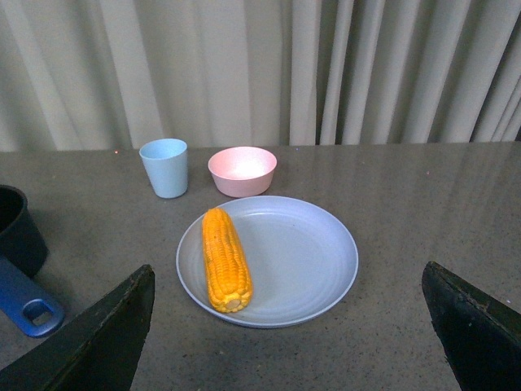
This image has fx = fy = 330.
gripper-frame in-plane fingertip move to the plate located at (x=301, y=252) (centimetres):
4.4 to the right, 20.3 down
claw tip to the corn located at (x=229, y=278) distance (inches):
9.8
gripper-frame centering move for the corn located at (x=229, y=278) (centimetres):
4.2 to the left, 17.2 down
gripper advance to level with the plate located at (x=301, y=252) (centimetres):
25.8
